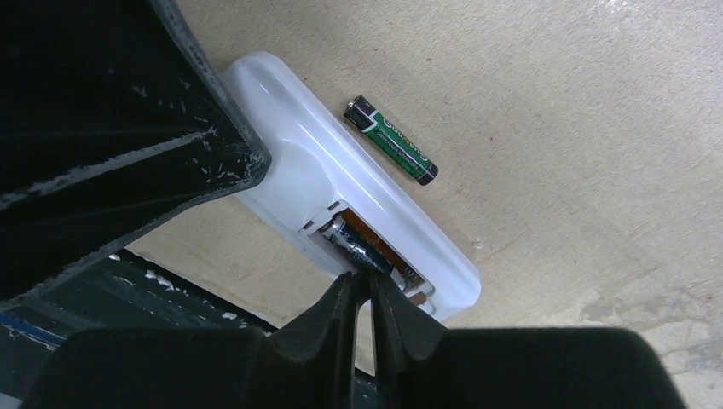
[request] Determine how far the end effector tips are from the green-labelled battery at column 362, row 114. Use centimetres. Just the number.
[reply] 6.2
